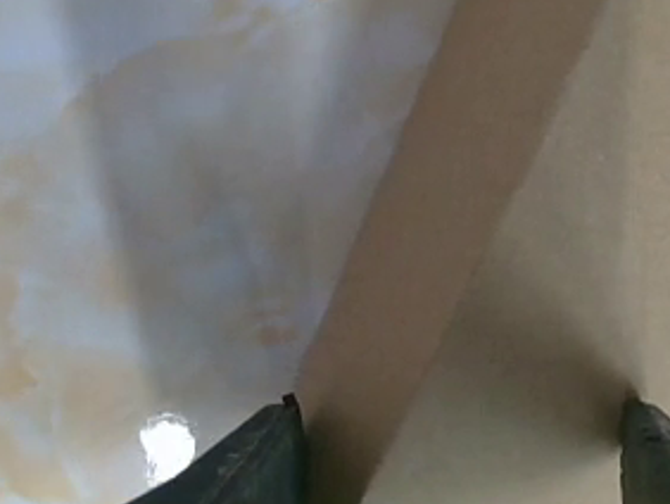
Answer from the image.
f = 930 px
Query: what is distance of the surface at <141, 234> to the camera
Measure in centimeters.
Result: Approximately 13.7 centimeters.
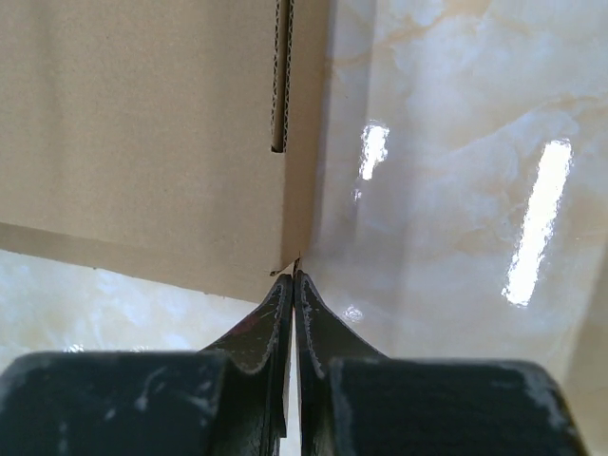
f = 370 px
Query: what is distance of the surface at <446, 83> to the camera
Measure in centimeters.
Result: Approximately 12.6 centimeters.
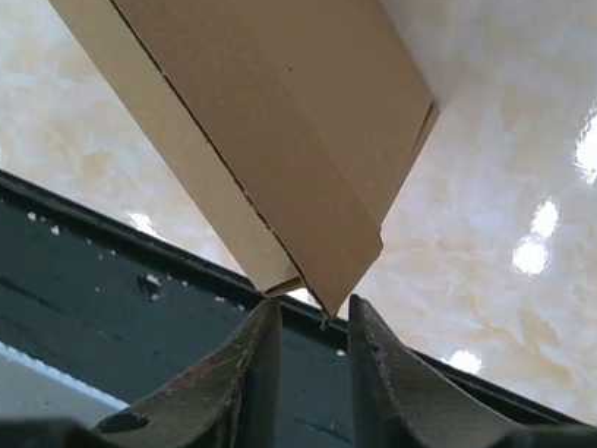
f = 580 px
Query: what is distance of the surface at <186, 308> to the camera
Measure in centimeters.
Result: Approximately 34.8 centimeters.
